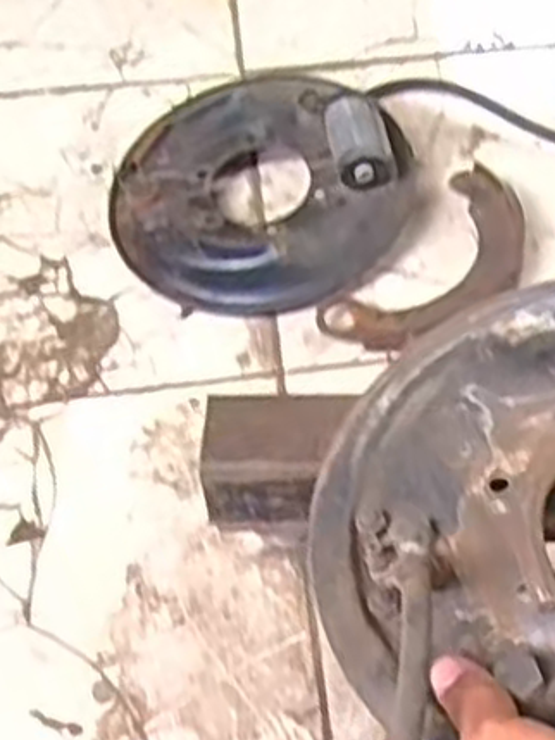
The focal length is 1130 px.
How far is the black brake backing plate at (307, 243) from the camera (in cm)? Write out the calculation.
Opposite edges: (110, 191), (418, 193)
True size parallel to the image plane ≈ 27.5 cm
Apparent size = √((418 - 110)² + (193 - 191)²) = 308 px
Depth = focal length × true size / apparent size = 1130 × 27.5 / 308 = 100.9 cm
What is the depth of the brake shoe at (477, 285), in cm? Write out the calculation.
Opposite edges: (341, 341), (504, 182)
True size parallel to the image plane ≈ 19.7 cm
Apparent size = √((504 - 341)² + (341 - 182)²) = 228 px
Depth = focal length × true size / apparent size = 1130 × 19.7 / 228 = 97.6 cm
